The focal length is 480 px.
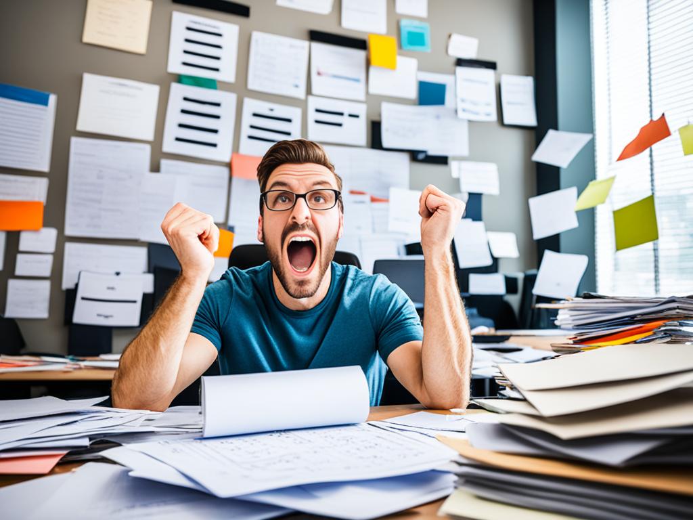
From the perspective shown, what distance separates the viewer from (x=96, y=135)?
196cm

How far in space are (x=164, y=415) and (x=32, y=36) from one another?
189cm

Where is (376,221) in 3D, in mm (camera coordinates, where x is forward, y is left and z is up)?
(2340, -146, 188)

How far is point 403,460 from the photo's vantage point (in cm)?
44

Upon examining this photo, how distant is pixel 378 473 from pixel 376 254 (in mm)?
1941

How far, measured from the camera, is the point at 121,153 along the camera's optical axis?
6.50 ft

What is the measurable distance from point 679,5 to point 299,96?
1.65 metres

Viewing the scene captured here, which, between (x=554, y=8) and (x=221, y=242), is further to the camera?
(x=554, y=8)

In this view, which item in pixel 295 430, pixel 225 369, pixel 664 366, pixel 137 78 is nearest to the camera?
pixel 664 366

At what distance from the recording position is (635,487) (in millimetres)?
324

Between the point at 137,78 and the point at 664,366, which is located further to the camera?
the point at 137,78

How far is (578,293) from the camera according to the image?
2379 millimetres

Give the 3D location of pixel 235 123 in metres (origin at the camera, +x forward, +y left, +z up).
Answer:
(2.16, 0.49, 0.61)

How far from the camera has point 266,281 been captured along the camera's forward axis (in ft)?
3.90

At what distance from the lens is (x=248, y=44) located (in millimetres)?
2189

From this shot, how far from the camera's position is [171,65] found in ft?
6.77

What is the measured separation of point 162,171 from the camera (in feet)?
6.69

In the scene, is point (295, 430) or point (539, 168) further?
point (539, 168)

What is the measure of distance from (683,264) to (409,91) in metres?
1.45

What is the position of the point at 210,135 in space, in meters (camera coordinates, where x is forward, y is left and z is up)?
(2.11, 0.59, 0.54)

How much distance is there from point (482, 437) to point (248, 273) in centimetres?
90

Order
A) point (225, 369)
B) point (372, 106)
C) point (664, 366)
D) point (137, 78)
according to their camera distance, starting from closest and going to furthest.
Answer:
point (664, 366) < point (225, 369) < point (137, 78) < point (372, 106)

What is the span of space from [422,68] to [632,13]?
3.23 ft
